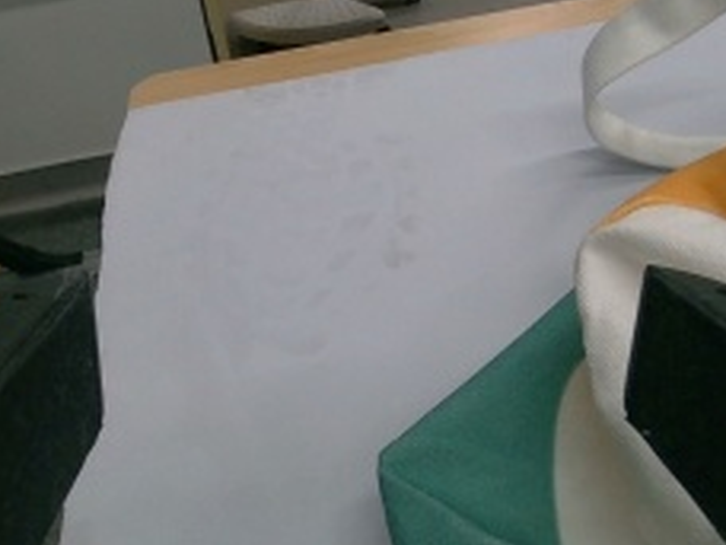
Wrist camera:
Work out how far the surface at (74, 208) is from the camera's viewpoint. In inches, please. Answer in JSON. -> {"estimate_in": 56.9}
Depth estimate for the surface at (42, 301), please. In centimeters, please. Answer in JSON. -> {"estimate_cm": 8.6}
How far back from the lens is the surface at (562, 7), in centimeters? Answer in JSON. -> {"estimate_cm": 50.2}
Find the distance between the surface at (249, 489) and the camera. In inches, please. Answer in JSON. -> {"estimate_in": 7.8}
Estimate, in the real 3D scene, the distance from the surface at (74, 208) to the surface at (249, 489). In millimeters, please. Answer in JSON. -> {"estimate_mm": 1397}
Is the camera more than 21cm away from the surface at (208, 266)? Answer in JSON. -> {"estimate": true}
